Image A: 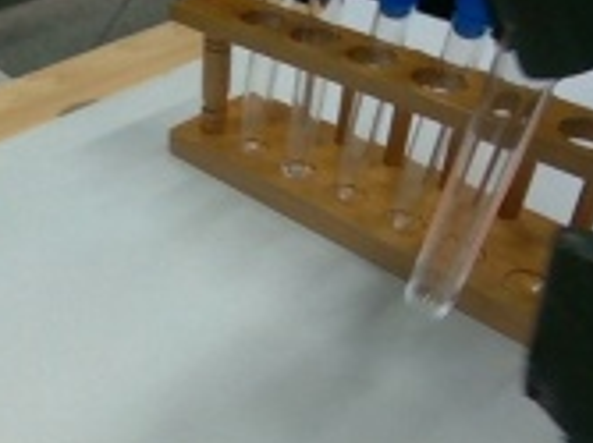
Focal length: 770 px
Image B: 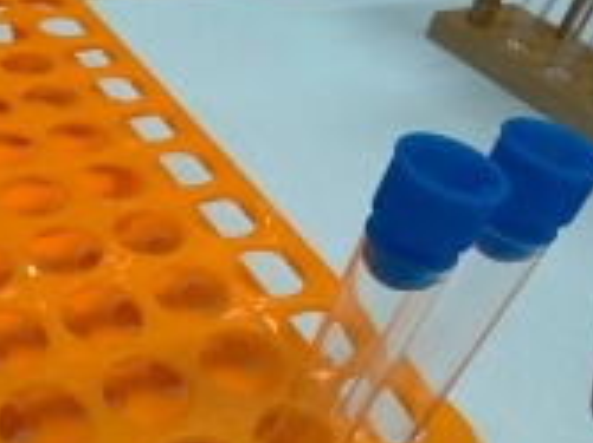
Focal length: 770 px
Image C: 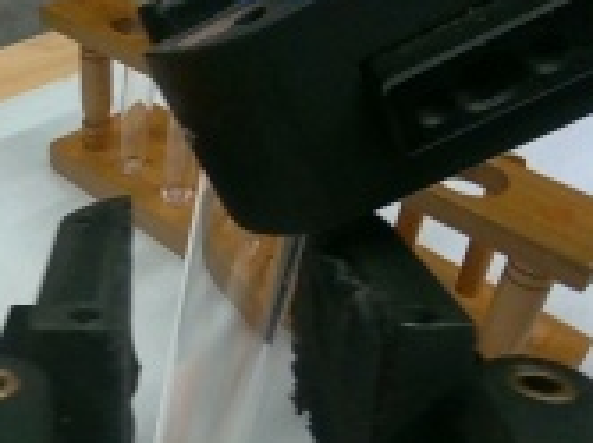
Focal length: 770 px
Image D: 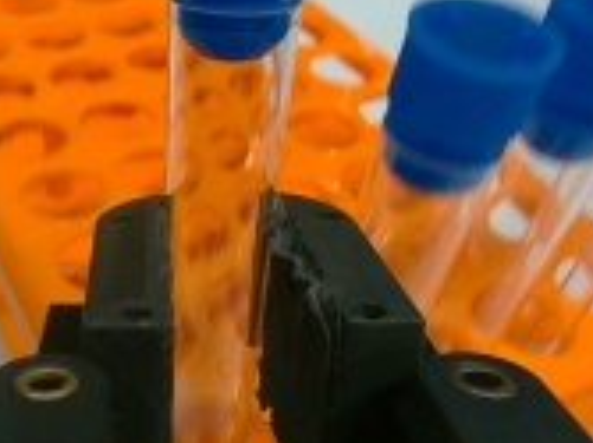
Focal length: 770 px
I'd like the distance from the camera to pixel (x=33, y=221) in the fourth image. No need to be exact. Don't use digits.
fifteen centimetres

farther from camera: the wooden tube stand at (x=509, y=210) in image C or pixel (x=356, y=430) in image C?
the wooden tube stand at (x=509, y=210) in image C

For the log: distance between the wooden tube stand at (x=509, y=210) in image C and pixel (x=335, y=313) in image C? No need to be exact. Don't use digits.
sixteen centimetres

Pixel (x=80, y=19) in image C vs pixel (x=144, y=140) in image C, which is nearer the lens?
pixel (x=80, y=19) in image C

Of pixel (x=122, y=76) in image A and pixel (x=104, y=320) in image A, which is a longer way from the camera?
pixel (x=122, y=76) in image A

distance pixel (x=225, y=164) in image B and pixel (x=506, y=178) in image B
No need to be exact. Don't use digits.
twelve centimetres

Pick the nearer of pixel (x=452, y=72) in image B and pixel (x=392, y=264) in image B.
pixel (x=392, y=264) in image B

